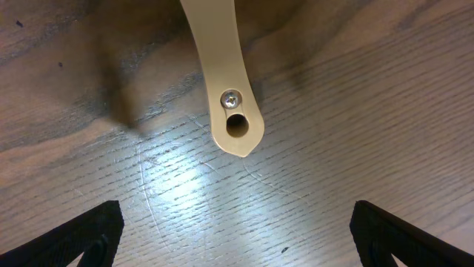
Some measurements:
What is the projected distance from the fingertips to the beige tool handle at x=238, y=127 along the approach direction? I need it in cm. 3.3cm along the approach axis.
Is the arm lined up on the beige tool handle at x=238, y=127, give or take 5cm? yes
